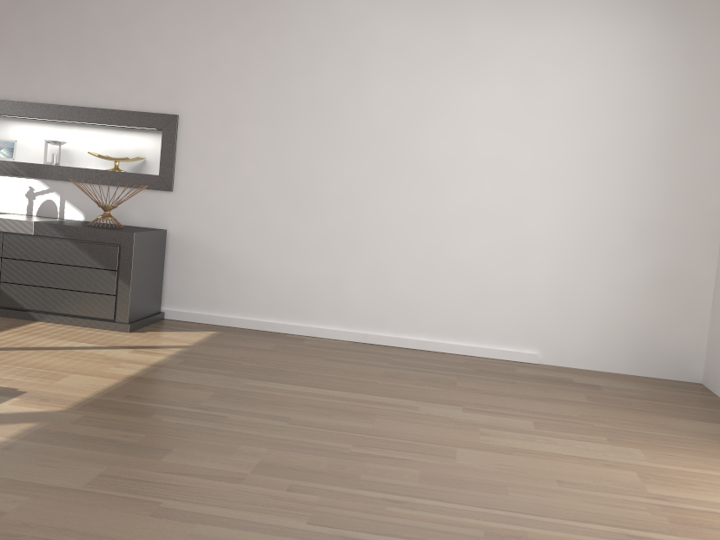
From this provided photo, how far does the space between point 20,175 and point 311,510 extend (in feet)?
12.8

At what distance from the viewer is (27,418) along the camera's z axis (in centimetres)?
295

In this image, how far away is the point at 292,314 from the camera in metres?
5.11

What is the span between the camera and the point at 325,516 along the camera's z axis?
232 centimetres

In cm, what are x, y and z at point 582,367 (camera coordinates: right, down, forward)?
(140, 62, 487)

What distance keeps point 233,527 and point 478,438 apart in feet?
4.39

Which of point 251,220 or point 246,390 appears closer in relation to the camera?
point 246,390

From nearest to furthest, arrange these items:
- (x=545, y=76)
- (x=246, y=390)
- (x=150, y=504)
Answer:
1. (x=150, y=504)
2. (x=246, y=390)
3. (x=545, y=76)

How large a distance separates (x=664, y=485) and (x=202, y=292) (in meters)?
3.24

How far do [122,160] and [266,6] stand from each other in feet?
4.66

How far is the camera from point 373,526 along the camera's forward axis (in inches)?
89.9

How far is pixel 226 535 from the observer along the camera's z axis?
2.14 meters

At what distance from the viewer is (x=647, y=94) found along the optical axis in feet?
15.3

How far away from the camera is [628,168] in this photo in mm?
4731

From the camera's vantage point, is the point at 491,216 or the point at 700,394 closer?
the point at 700,394

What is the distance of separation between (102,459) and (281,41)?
3190mm

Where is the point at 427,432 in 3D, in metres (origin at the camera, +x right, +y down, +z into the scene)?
(0.28, 0.68, 3.24)

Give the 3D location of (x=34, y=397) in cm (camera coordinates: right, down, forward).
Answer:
(-135, 53, 322)

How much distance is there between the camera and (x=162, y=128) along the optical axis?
5.11 meters

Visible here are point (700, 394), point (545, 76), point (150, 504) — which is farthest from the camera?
point (545, 76)

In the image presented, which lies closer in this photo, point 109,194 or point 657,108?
point 657,108

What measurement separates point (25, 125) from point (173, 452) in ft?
12.1

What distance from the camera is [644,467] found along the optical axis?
3060 millimetres
